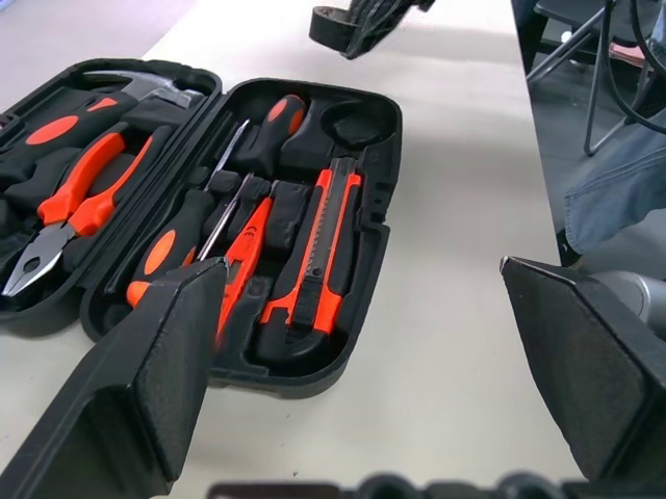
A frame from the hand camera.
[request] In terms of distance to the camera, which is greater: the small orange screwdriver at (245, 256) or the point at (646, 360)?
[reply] That's the small orange screwdriver at (245, 256).
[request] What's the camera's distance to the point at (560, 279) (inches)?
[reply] Maybe 3.2 in.
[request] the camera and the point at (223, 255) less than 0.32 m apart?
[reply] yes
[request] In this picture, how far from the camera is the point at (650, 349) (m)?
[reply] About 0.062 m from the camera.
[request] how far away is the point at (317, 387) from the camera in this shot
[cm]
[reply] Maybe 19.1 cm.
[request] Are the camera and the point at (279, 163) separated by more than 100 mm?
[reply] yes
